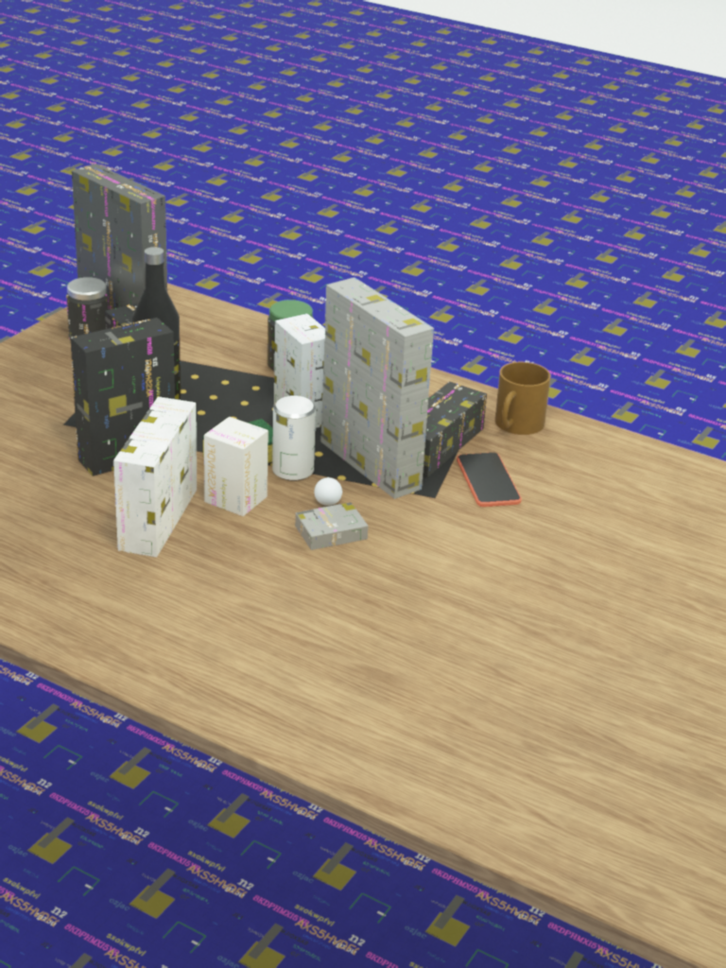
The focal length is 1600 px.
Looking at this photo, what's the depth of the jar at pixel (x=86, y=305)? The camera sees the jar at pixel (x=86, y=305) at a depth of 2.84 metres.
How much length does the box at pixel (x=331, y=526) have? A ruler laid along the box at pixel (x=331, y=526) would read about 0.10 metres.
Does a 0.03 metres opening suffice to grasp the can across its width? no
